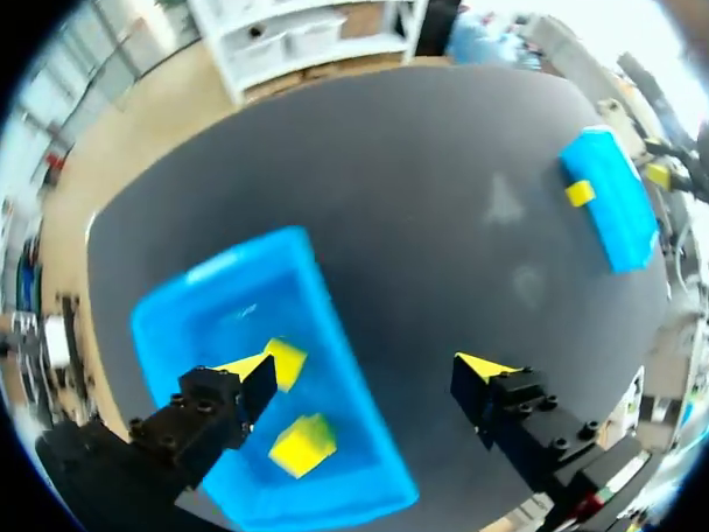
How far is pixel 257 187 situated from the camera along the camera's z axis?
0.23m

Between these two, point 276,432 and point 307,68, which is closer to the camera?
point 276,432

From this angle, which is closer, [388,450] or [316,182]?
[388,450]

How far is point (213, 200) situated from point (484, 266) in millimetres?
296

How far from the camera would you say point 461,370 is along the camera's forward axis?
9.4 centimetres

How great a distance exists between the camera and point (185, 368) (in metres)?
0.18

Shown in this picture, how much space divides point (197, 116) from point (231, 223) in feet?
5.04

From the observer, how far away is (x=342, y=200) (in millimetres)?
234

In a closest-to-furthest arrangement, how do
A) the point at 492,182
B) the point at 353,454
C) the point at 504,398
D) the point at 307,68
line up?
the point at 504,398 < the point at 353,454 < the point at 492,182 < the point at 307,68

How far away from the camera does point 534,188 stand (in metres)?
0.25

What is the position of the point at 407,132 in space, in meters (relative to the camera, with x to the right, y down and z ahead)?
(0.061, -0.156, 0.252)

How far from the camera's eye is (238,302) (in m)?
0.21

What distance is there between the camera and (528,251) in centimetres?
23.0

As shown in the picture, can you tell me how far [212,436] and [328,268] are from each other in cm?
18.0

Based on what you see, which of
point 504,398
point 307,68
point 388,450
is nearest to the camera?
point 504,398

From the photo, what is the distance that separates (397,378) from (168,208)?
0.32 m

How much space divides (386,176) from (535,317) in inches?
8.98

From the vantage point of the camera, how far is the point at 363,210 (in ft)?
0.76

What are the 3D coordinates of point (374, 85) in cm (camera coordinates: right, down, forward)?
(2.5, -24.4, 26.6)

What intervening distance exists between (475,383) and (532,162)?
12.89 inches

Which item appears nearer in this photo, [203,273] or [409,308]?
[203,273]

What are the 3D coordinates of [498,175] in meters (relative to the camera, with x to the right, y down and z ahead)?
(0.173, -0.110, 0.246)

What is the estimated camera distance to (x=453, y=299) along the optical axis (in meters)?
0.22
